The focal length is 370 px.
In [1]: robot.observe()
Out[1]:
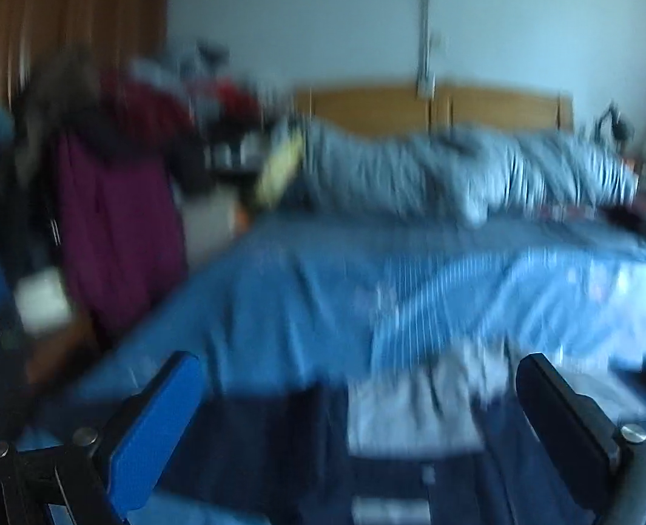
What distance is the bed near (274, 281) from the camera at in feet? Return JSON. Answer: {"estimate_ft": 3.2}
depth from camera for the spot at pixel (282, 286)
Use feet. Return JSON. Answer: {"estimate_ft": 3.1}
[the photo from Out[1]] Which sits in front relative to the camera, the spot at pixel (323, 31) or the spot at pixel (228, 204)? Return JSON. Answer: {"estimate": "spot at pixel (228, 204)"}
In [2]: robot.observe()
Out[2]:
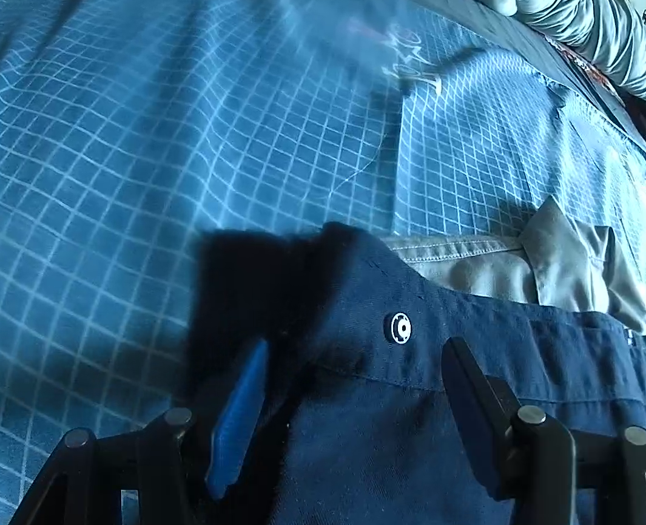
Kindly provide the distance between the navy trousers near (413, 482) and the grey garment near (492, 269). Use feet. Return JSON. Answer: {"estimate_ft": 0.5}
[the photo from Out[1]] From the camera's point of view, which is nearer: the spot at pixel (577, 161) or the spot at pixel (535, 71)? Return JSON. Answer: {"estimate": "spot at pixel (577, 161)"}
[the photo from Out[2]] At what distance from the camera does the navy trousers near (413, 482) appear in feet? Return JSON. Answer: {"estimate_ft": 0.4}
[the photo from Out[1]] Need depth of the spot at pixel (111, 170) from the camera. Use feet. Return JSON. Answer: {"estimate_ft": 2.9}
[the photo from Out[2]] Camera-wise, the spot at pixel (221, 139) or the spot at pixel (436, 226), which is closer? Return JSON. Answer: {"estimate": "spot at pixel (221, 139)"}
